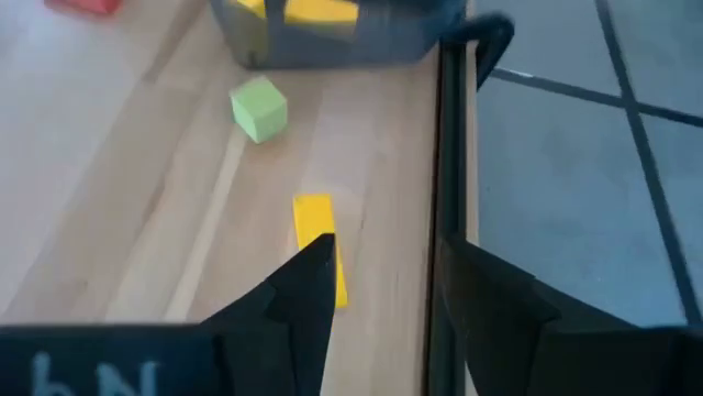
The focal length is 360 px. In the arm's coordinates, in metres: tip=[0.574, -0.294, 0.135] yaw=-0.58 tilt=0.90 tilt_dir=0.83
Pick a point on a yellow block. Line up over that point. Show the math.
Yellow block: pixel (313, 216)
Spot straight below the gripper: (324, 331)
Offset right in the image ≈ -0.012 m
Offset up in the image ≈ 0.071 m
Image right, in the arm's axes = (cos(yaw), sin(yaw)) = (cos(-0.58), sin(-0.58)) = (0.836, -0.548)
Image up, in the arm's axes = (-sin(yaw), cos(yaw)) = (0.548, 0.836)
Move = offset right * image right + offset up * image up = -0.012 * (0.836, -0.548) + 0.071 * (0.548, 0.836) = (0.029, 0.066) m
New position = tip + move = (0.574, -0.294) + (0.029, 0.066) = (0.603, -0.228) m
Length of the move = sqrt(0.029^2 + 0.066^2) = 0.072 m
Lined up already (within 0.02 m)? 0.072 >= 0.02, so no
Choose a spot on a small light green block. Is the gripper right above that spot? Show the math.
Small light green block: pixel (259, 105)
Spot straight below the gripper: (324, 331)
Offset right in the image ≈ -0.056 m
Offset up in the image ≈ 0.144 m
Image right, in the arm's axes = (cos(yaw), sin(yaw)) = (cos(-0.58), sin(-0.58)) = (0.836, -0.548)
Image up, in the arm's axes = (-sin(yaw), cos(yaw)) = (0.548, 0.836)
Move = offset right * image right + offset up * image up = -0.056 * (0.836, -0.548) + 0.144 * (0.548, 0.836) = (0.032, 0.151) m
New position = tip + move = (0.574, -0.294) + (0.032, 0.151) = (0.606, -0.143) m
Length of the move = sqrt(0.032^2 + 0.151^2) = 0.154 m
Lined up (within 0.02 m)? 0.154 >= 0.02, so no
